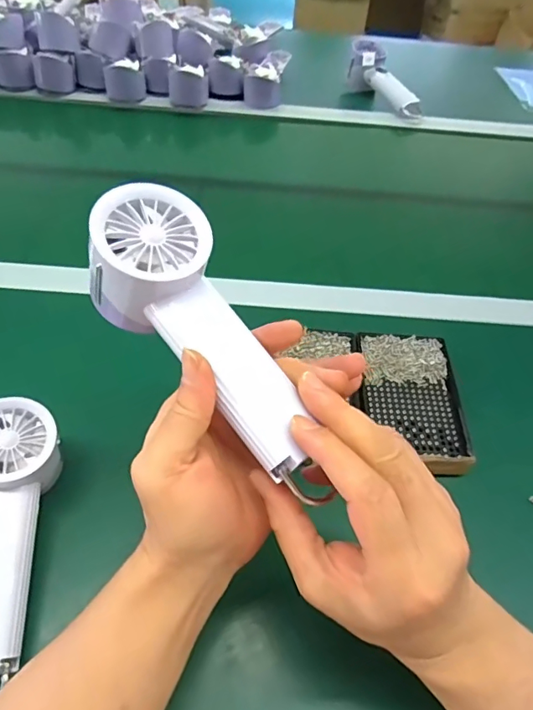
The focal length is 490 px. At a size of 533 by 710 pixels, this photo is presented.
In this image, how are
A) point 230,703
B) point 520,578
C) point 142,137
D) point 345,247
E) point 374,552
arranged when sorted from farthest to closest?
1. point 142,137
2. point 345,247
3. point 520,578
4. point 230,703
5. point 374,552

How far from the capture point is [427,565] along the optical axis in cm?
22.0

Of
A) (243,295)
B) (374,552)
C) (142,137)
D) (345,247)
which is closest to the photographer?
(374,552)

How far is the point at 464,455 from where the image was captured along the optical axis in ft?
1.348

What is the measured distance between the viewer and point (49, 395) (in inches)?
20.94

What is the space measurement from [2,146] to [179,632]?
0.958 meters

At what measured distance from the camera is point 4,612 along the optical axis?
0.312m

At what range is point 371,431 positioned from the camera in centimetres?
24.1

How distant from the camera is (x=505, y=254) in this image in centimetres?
82.2

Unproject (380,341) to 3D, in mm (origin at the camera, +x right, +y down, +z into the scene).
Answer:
(112, -14, 482)

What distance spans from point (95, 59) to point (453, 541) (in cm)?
88.6

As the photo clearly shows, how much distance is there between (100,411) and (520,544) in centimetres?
44.0

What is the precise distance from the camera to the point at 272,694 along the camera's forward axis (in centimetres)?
33.4

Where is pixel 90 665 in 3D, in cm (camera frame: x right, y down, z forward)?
(-8.9, 15.7, 24.6)

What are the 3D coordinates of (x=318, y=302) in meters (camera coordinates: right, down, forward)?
(0.060, -0.061, 0.570)

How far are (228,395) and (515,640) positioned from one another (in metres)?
0.209

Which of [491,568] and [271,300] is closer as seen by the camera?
[491,568]

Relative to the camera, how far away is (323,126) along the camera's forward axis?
88.9 cm

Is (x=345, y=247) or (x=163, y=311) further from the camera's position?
(x=345, y=247)

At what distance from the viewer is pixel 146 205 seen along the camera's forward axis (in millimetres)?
269

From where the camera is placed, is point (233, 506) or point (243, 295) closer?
point (233, 506)

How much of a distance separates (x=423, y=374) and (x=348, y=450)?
0.259 metres
